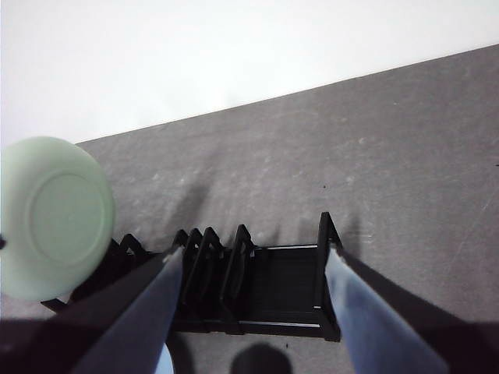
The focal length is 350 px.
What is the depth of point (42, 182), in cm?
36.7
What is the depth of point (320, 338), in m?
0.394
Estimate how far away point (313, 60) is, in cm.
71.3
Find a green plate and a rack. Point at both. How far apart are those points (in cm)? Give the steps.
Green plate: pixel (54, 215), depth: about 37.7 cm
Rack: pixel (280, 288), depth: about 44.7 cm
Difference in the image plane: about 26.6 cm
Depth difference = 44.7 - 37.7 = 7.0 cm
Total distance = sqrt(difference in the image plane^2 + depth difference^2) = sqrt(26.6^2 + 7.0^2) = 27.5 cm
